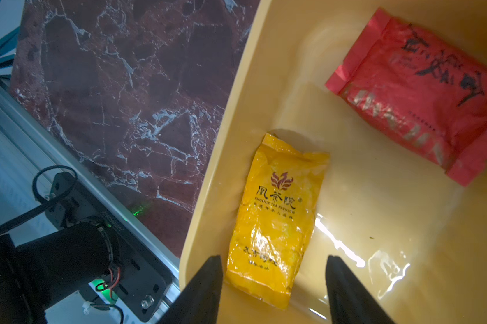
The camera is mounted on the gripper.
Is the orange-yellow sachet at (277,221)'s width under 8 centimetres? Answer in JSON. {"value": true}
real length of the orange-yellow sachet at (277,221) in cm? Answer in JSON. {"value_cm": 11.0}
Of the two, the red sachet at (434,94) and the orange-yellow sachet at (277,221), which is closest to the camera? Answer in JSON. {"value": "red sachet"}
